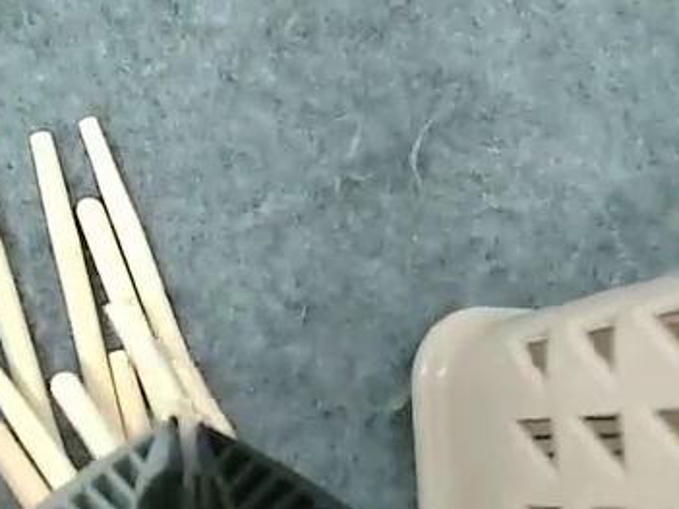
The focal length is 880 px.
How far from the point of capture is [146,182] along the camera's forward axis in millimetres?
195

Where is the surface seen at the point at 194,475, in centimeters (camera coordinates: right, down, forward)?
(-2.1, 3.1, 12.2)

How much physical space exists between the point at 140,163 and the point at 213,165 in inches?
0.65

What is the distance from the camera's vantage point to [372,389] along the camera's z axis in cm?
20.1

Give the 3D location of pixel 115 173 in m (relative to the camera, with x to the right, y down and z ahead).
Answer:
(-0.049, -0.018, 0.190)

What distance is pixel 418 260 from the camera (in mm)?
211

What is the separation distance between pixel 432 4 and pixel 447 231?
5.6 centimetres

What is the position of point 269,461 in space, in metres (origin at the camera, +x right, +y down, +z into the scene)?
(-0.009, 0.028, 0.116)

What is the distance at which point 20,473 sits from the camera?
0.546ft

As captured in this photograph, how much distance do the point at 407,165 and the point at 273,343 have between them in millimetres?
55

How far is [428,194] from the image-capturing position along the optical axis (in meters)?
0.215

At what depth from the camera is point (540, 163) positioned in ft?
0.742

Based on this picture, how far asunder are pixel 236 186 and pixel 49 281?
0.047 meters

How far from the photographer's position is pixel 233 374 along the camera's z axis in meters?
0.192

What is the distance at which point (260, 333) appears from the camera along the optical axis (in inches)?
7.69

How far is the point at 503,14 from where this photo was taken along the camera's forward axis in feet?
0.753

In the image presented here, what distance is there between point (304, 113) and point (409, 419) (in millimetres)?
75

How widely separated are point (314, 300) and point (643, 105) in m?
0.102
